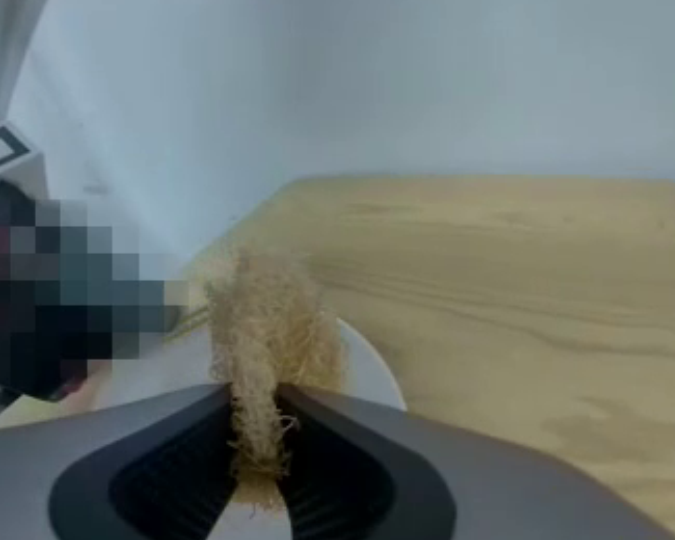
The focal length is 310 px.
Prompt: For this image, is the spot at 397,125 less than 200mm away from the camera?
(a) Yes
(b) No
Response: (b)

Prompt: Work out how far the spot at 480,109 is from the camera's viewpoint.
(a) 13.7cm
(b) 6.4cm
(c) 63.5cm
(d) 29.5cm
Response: (d)

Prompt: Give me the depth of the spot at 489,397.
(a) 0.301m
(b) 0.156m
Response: (b)

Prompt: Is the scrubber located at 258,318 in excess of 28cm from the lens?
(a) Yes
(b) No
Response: (b)

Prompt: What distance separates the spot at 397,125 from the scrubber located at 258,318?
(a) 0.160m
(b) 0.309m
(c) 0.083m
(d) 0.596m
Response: (b)

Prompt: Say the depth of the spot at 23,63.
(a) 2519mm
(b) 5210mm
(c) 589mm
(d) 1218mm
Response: (c)

